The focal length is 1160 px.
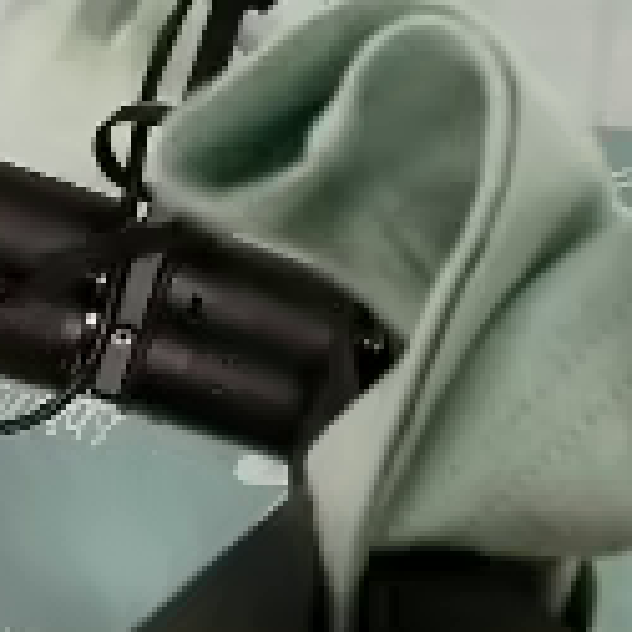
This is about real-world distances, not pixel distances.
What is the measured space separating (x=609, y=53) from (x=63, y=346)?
22.5 cm

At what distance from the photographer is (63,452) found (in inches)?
21.25

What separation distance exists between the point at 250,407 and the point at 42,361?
6.9 cm

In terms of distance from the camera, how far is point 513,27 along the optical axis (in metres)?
0.446

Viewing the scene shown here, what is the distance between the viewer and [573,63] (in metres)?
0.433

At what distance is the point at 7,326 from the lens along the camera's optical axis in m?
0.369

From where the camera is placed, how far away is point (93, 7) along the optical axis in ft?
1.648

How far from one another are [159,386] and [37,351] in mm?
41

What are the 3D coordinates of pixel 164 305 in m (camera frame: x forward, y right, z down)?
(0.357, -0.047, -0.003)

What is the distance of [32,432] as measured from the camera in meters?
0.551

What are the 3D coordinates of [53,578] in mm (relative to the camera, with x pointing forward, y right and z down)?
(536, -120, 120)

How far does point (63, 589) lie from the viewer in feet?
1.745

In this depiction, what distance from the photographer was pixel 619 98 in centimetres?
42.4

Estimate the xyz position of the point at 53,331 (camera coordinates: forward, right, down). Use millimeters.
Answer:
(366, -83, 5)

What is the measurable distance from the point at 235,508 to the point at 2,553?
13.3cm

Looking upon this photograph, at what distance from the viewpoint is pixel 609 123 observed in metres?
0.426
